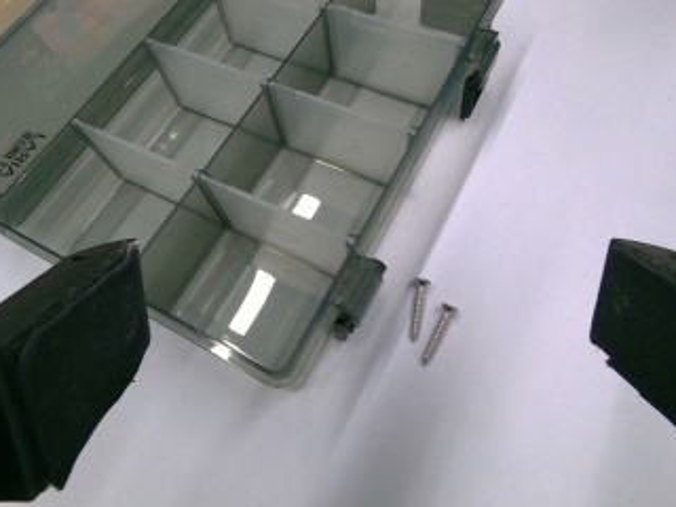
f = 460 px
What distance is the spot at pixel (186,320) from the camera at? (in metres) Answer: 0.186m
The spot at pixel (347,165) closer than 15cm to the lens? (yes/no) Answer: No
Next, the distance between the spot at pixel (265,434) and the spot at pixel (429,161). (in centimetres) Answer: 13.4cm
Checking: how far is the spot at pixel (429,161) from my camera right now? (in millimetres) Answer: 209mm
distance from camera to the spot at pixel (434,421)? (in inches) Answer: 6.4in
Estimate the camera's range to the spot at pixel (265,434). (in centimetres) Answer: 16.5cm
